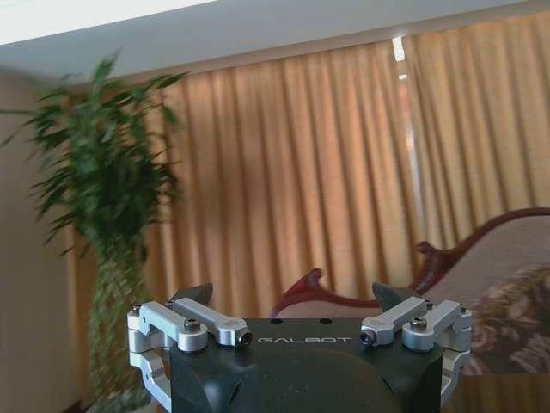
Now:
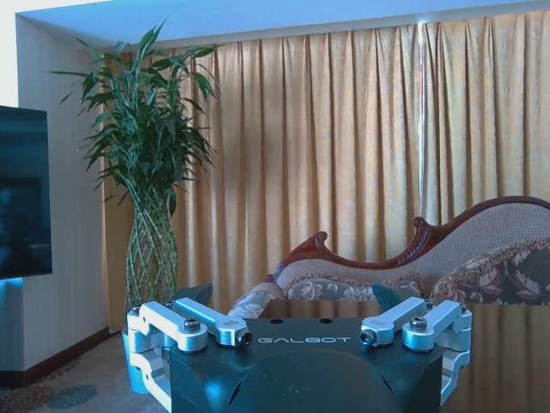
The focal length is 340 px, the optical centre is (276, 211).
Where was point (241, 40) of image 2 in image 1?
[212, 68]
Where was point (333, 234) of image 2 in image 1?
[329, 270]
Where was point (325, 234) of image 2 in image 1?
[320, 271]
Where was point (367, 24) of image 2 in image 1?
[343, 41]
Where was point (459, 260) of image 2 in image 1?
[478, 288]
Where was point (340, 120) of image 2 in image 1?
[324, 143]
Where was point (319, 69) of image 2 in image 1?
[296, 92]
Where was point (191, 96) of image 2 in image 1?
[158, 130]
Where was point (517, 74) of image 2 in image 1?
[504, 81]
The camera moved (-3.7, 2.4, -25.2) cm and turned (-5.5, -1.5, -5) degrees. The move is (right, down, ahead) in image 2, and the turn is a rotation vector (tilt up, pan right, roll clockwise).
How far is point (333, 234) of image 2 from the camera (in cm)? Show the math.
In image 1: (329, 270)
Lens distortion: small
Without the rotation = (329, 270) rotated by (5.5, 1.5, 5) degrees = (334, 242)
Disparity in y = 242 - 234 = 8 px, too small to triangulate
Estimated depth: about 252.6 cm
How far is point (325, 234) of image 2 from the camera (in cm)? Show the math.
In image 1: (320, 271)
Lens distortion: small
Without the rotation = (320, 271) rotated by (5.5, 1.5, 5) degrees = (325, 242)
Disparity in y = 242 - 234 = 8 px, too small to triangulate
Estimated depth: about 202.1 cm
